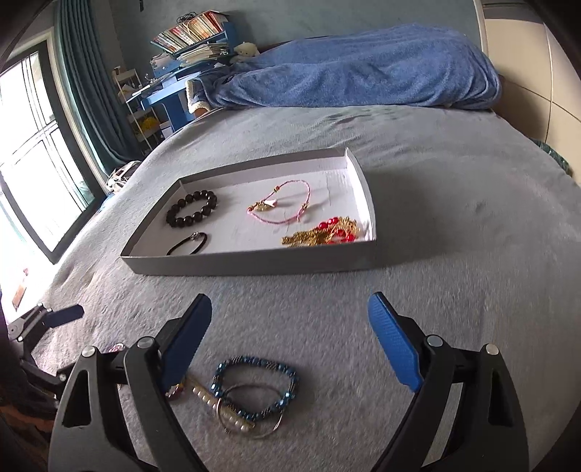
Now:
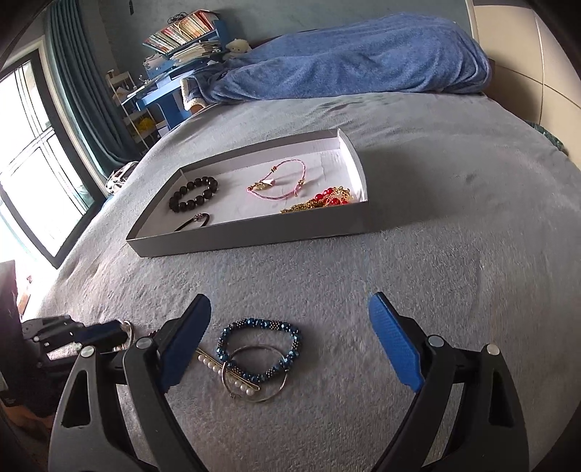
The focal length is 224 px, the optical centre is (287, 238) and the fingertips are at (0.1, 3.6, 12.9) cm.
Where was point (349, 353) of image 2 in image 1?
[346, 397]
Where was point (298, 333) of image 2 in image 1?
[295, 375]
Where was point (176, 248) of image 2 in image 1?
[171, 270]
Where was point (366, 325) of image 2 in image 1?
[364, 370]
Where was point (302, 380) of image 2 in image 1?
[297, 421]
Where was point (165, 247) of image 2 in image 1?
[159, 267]
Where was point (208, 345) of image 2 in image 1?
[203, 378]
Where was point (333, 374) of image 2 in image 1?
[328, 416]
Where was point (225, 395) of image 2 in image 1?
[220, 429]
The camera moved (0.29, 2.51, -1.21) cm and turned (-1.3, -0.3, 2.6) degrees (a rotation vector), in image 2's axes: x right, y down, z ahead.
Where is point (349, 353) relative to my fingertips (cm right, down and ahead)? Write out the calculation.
Match in image 1: (346, 397)
Lens distortion: too large to triangulate
Estimated depth: about 13.5 cm
Right of the camera: about 4.3 cm
Down from the camera: about 7.9 cm
Offset = (right, down, depth) - fingertips = (4.3, 7.9, 13.5) - (0.1, 3.6, 12.9) = (4.2, 4.3, 0.6) cm
Is that point where the fingertips would close? no
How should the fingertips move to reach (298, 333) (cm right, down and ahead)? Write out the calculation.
Match in image 1: (295, 375)
Lens distortion: too large to triangulate
Estimated depth: about 15.2 cm
Right of the camera: about 0.8 cm
Down from the camera: about 6.9 cm
Offset = (right, down, depth) - fingertips = (0.8, 6.9, 15.2) - (0.1, 3.6, 12.9) = (0.7, 3.3, 2.3) cm
Is that point where the fingertips would close? no
